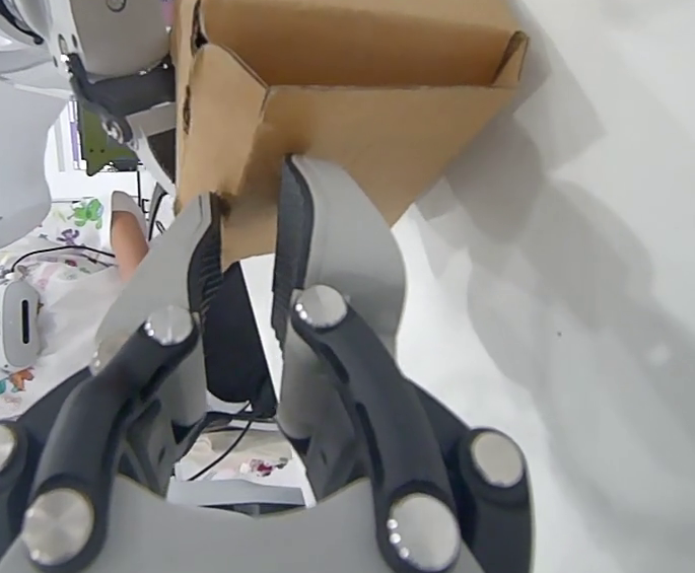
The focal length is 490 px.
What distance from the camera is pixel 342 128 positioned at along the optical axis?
10.9 centimetres

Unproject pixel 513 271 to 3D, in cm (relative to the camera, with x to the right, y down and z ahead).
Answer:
(4.6, -0.6, 14.5)

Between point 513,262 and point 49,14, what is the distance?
194mm

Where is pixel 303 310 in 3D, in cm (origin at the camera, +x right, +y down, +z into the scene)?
(-0.8, 0.4, 8.8)

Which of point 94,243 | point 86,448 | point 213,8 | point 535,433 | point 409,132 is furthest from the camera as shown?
point 94,243

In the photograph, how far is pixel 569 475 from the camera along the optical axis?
0.460ft

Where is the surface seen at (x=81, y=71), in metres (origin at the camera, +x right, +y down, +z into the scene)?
(-0.101, -0.081, 0.161)

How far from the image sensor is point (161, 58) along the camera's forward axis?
176 millimetres

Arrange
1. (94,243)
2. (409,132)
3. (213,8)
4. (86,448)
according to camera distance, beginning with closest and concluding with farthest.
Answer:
(86,448), (213,8), (409,132), (94,243)

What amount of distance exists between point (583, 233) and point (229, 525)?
0.326 ft

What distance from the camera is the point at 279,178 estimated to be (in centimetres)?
11.7

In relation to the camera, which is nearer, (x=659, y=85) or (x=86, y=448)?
(x=86, y=448)

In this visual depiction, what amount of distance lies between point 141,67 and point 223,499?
19.90 inches

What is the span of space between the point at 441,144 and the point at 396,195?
0.077ft

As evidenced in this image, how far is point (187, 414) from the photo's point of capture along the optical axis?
0.284ft

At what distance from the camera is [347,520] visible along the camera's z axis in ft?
0.23

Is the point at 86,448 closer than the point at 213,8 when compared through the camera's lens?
Yes

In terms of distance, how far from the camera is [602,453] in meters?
0.13

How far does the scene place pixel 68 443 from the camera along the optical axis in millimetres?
66

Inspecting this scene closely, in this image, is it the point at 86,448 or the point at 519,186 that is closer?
the point at 86,448

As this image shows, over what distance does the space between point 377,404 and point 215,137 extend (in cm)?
7.3

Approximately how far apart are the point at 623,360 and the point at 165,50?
0.18 m

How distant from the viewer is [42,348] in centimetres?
79.4
